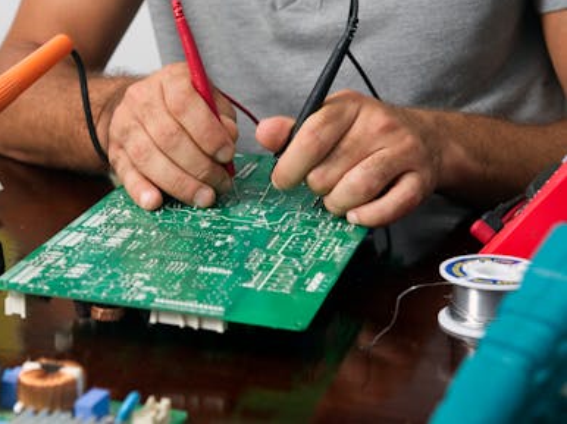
Hey, how wide's the solder wire spool at (478, 291)? Reply in plain English.
=> About 5.8cm across.
Estimate the camera's range to the solder wire spool at (478, 291). Reply in plain English.
=> Approximately 101.9cm.
